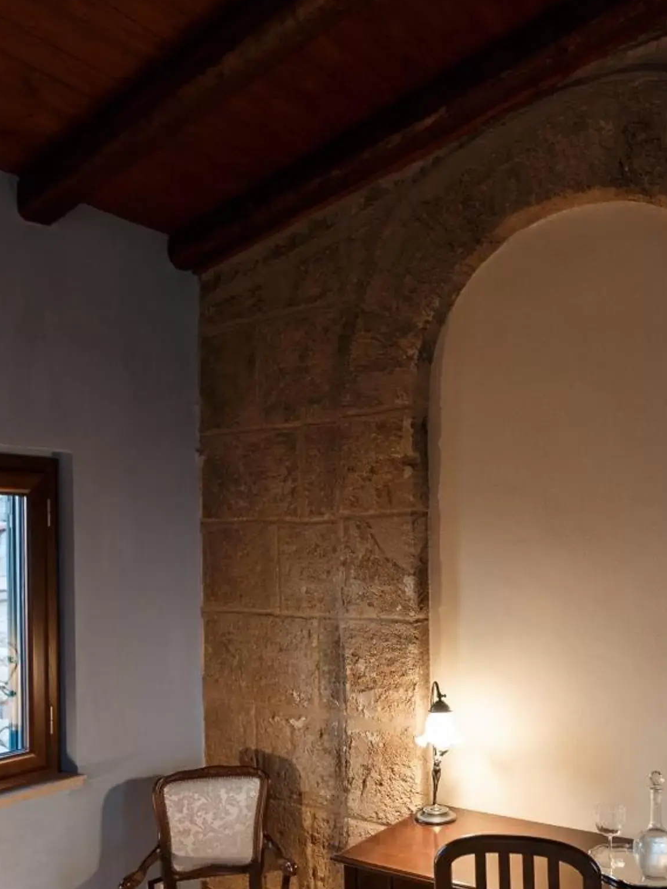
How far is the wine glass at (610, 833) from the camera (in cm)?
242.4
